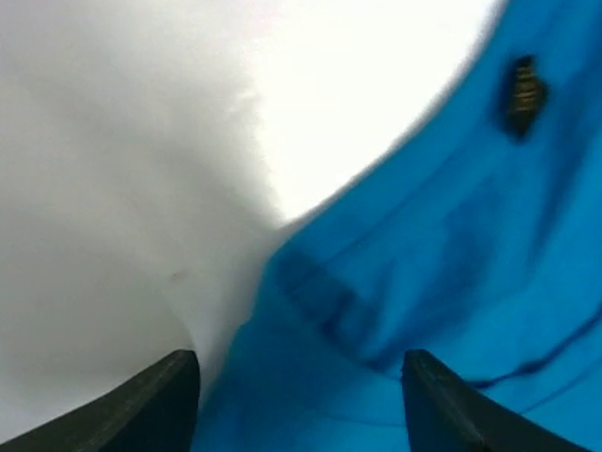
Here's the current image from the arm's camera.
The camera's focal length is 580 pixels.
Q: Which way does the small dark tag need to move, left or right, to be horizontally centred in the photo? Format: JSON
A: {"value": "left"}
Q: I need the shirt located at (301, 364) at the small dark tag. Do I move it left or right in the picture? Format: JSON
A: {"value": "right"}
Q: If someone slid the small dark tag over to the shirt located at (301, 364), would it travel up or down in the frame? Format: JSON
A: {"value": "down"}
